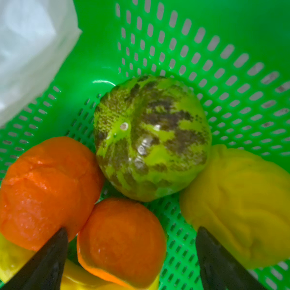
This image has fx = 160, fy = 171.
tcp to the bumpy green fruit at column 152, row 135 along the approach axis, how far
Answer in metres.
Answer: roughly 0.012 metres
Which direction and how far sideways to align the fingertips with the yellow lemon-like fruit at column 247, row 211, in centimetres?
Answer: right: 6.1 centimetres
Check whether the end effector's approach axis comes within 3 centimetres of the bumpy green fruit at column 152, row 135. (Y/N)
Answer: N
